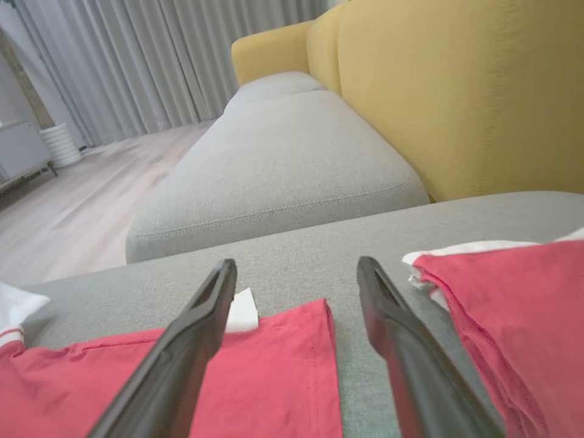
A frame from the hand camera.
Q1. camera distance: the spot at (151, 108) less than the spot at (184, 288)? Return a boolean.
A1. false

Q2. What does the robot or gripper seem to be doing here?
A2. It seems to be handling the red and white cloth items lying on the sofa, perhaps to fold or tidy them.

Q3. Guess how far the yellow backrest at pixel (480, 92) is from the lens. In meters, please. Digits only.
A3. 0.42

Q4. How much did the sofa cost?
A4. I can't tell the sofa's price from this photo.

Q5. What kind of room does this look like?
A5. A living room

